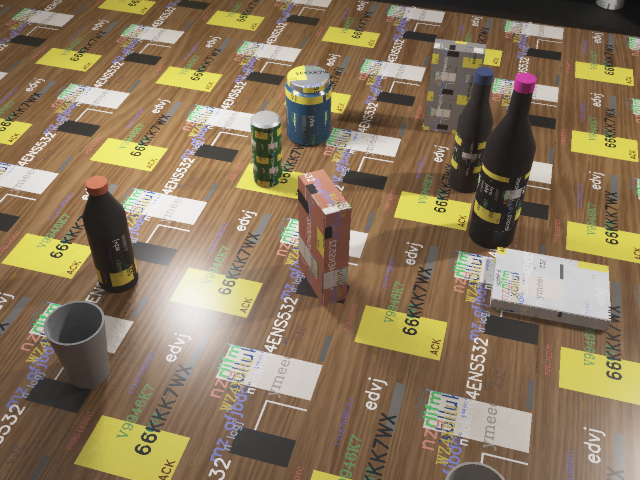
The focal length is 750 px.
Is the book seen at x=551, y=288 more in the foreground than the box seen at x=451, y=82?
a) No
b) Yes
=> b
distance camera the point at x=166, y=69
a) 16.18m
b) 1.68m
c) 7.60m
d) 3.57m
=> b
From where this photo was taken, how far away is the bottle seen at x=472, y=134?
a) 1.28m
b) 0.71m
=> a
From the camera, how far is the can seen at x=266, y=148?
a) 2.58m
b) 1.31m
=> b
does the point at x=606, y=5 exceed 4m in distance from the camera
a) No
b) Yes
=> a
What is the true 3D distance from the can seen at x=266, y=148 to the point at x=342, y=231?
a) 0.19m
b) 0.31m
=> b
